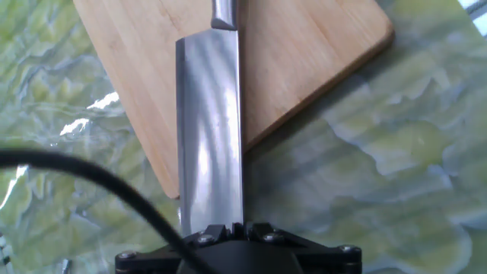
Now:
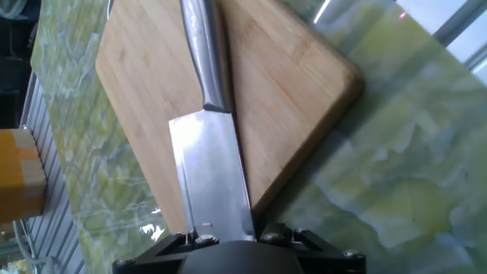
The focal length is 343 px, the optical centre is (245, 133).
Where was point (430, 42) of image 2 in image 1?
[459, 14]
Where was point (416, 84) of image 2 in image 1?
[440, 46]
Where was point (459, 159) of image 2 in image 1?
[461, 109]
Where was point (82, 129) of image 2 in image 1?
[12, 29]
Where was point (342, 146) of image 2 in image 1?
[360, 88]
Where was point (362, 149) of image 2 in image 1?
[379, 93]
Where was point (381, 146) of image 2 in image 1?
[397, 92]
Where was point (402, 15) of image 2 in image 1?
out of view
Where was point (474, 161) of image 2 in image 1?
[472, 112]
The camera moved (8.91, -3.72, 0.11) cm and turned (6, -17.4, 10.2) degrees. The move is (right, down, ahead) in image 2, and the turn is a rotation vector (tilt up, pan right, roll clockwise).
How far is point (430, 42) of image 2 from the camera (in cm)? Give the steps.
In image 1: (459, 14)
Lens distortion: small
With the camera's turn undone = (459, 14) rotated by (-6, 17.4, -10.2) degrees = (598, -28)
Parallax in x = 598 − 430 = 168 px
Pixels from centre = 598 − 245 = 353 px
Depth = (focal length × move right − pixels from centre × move ahead) ÷ parallax = (343 × 8.91 − 353 × 0.11) ÷ 168 = (3056.13 − 38.83) ÷ 168 = 3017.3 ÷ 168 = 18.0 cm
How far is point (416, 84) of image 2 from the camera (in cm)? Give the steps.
In image 1: (440, 46)
Lens distortion: small
With the camera's turn undone = (440, 46) rotated by (-6, 17.4, -10.2) degrees = (580, 15)
Parallax in x = 580 − 416 = 164 px
Pixels from centre = 580 − 245 = 335 px
Depth = (focal length × move right − pixels from centre × move ahead) ÷ parallax = (343 × 8.91 − 335 × 0.11) ÷ 164 = (3056.13 − 36.85) ÷ 164 = 3019.28 ÷ 164 = 18.4 cm
